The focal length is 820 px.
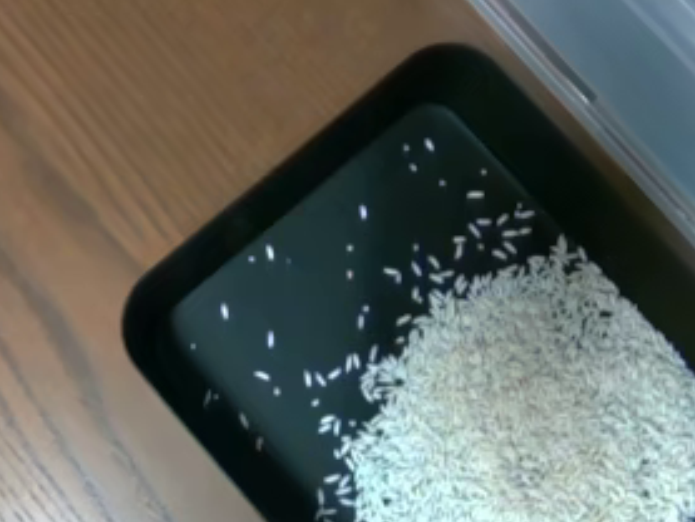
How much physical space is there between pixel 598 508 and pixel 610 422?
3.6cm

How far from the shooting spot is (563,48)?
38.2cm

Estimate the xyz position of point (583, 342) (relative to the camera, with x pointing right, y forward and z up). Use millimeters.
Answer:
(98, 360, -35)

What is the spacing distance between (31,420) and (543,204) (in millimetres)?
239

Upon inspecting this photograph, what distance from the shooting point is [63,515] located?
0.322 meters

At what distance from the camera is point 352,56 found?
1.240 ft

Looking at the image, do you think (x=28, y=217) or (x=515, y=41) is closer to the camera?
(x=28, y=217)

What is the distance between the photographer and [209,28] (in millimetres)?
373

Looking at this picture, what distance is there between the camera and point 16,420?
32.7 centimetres

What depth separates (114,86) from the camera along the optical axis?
1.188 feet

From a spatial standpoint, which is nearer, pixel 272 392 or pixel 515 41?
pixel 272 392

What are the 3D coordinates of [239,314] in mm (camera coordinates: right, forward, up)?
(-47, 346, -23)

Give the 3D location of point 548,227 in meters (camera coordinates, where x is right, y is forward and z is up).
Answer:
(0.085, 0.369, 0.014)

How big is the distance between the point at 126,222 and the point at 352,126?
0.106m

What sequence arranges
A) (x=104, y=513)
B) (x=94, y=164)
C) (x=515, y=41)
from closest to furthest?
1. (x=104, y=513)
2. (x=94, y=164)
3. (x=515, y=41)

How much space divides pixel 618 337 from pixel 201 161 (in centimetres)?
19.4

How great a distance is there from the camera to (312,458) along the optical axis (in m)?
0.338

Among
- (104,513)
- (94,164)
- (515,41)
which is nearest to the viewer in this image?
(104,513)

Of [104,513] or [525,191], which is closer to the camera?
[104,513]

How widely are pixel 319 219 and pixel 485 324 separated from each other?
0.274ft

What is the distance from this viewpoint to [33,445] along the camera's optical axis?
0.326 metres

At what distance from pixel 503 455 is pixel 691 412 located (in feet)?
0.267

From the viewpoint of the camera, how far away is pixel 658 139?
37.2 cm
